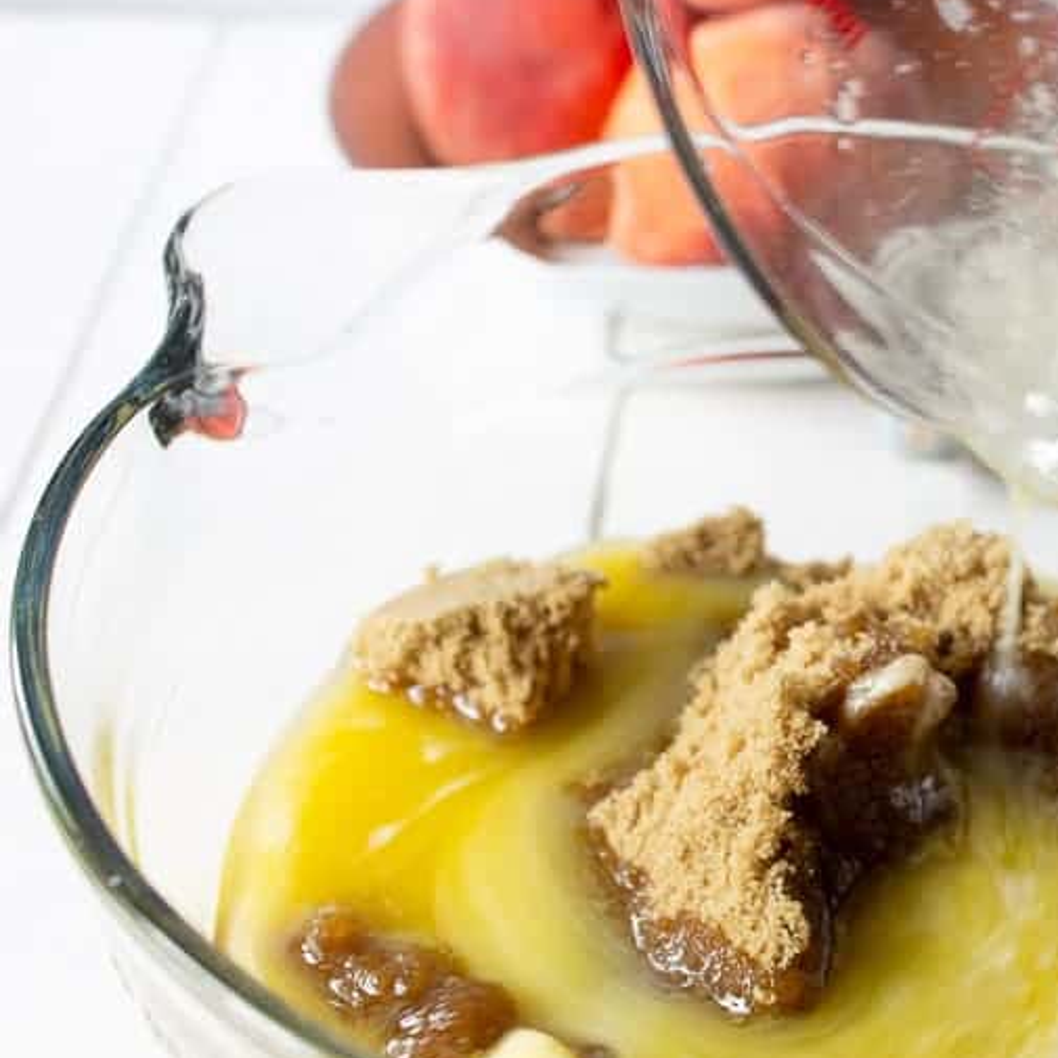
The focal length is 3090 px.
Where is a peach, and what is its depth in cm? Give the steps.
Position in the image: (746, 97)
Opposite edges: (619, 248), (880, 34)
Span in the image = sqrt((880 - 619)**2 + (248 - 34)**2) = 338 px
True span ~ 6.0 cm
Depth = focal length * true span / span in the image = 3090 * 6.0 / 338 = 54.9 cm
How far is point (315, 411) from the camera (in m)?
0.63
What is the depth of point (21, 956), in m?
0.61
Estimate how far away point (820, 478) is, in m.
0.70
